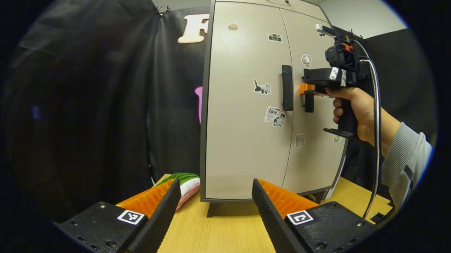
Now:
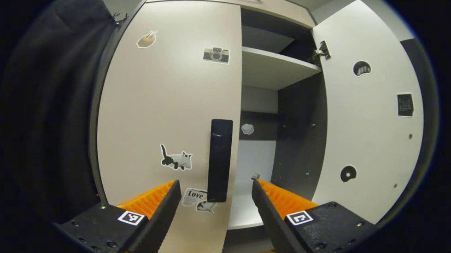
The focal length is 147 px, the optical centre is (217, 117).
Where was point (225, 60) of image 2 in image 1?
[280, 40]
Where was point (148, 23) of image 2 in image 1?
[227, 16]
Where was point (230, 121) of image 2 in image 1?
[290, 67]
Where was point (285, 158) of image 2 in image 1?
hidden
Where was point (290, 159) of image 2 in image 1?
hidden
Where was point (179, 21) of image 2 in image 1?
[248, 17]
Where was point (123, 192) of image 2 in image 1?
[225, 115]
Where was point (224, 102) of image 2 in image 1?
[283, 61]
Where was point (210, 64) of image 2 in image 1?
[272, 43]
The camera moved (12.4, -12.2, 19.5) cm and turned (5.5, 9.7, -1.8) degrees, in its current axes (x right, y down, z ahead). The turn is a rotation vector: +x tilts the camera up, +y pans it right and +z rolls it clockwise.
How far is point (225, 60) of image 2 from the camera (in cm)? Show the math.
Match in image 1: (280, 40)
Lens distortion: too large to triangulate
Estimated depth ≈ 23.7 cm
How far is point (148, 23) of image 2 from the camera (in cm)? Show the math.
Match in image 1: (227, 16)
Lens distortion: too large to triangulate
Estimated depth ≈ 22.1 cm
